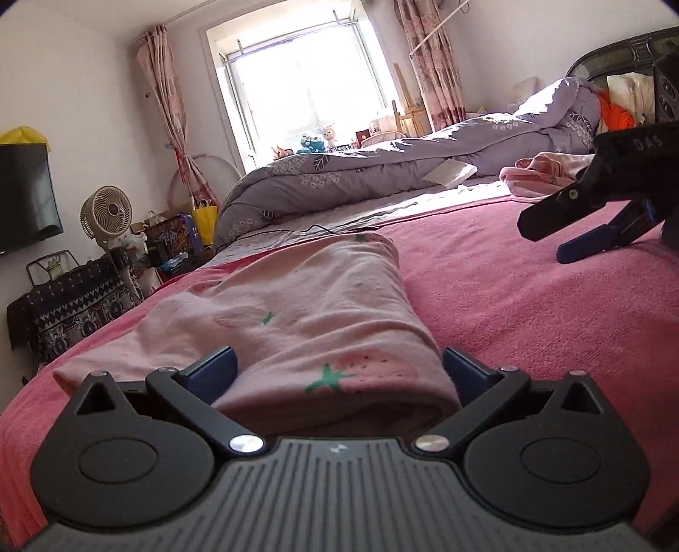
What's the depth of point (111, 240) in this frame in m? Use a full sentence.

From the look of it, point (111, 240) is 1.23 m from the camera.

What's the depth of point (264, 154) in this frame in m? Use a full sentence.

From the look of it, point (264, 154) is 3.09 m from the camera.

What's the depth of point (359, 202) in this frame in m? Use a full sentence.

From the look of it, point (359, 202) is 1.07 m from the camera.

What's the depth of point (259, 194) in this frame in m? Use a full sentence.

From the look of it, point (259, 194) is 1.11 m from the camera.

What's the depth of point (481, 491) in this frame in m? Use a full sentence.

From the look of it, point (481, 491) is 0.04 m from the camera.

What's the depth of point (168, 45) in this frame in m? Use a full sentence.

From the look of it, point (168, 45) is 1.94 m from the camera.

What depth does the camera see point (205, 240) at in m? Use a full sentence.

Along the camera's viewing axis, point (205, 240) is 2.23 m out.

Work out how far point (168, 45) is from point (259, 194). Give it in m. Use a full sentence.

A straight line from point (168, 45) to point (259, 194) would be 2.30 m long.

